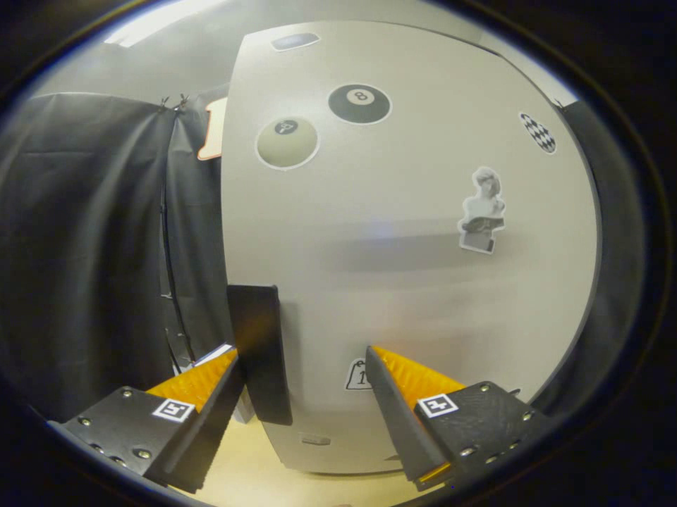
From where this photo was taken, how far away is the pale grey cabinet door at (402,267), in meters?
0.120 meters.
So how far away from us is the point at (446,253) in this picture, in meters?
0.118 meters.
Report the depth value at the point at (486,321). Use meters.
0.118 meters.
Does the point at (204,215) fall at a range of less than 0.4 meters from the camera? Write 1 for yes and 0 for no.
0
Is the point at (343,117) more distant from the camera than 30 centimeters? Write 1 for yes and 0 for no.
0
